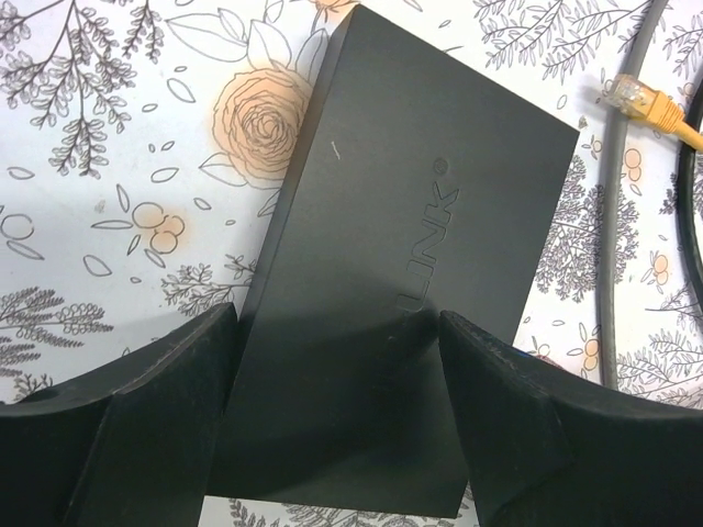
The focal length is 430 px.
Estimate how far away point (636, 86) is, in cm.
18.8
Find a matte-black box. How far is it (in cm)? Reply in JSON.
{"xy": [421, 191], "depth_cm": 14.6}
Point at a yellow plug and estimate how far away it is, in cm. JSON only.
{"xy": [645, 104], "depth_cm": 19.0}
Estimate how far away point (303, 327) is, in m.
0.137
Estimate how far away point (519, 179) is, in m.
0.159
